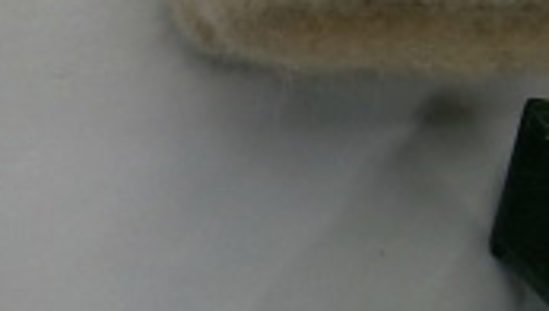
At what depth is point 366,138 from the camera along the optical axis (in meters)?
0.111

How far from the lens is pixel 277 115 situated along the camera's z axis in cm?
10.9

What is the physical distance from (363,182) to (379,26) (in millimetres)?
24

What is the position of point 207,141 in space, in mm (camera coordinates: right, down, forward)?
(-10, -2, 104)

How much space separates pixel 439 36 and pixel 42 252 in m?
0.062

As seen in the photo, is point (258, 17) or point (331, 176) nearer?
point (258, 17)

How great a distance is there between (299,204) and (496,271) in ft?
0.095

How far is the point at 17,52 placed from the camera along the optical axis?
0.102 meters

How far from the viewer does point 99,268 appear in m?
0.093

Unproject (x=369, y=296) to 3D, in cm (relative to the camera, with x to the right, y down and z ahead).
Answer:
(1.2, 2.0, 10.1)

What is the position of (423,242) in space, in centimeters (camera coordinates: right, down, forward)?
(2.0, 1.2, 10.6)

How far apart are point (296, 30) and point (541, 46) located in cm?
3.5

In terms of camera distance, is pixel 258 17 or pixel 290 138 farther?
pixel 290 138

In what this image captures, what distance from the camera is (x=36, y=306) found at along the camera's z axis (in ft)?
0.293

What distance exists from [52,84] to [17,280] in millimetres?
31

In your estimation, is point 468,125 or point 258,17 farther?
point 468,125

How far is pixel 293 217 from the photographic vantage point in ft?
0.338

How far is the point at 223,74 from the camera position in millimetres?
109

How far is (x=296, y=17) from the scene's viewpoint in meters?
0.090

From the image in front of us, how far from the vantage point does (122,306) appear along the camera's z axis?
0.303ft

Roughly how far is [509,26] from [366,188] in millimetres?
29
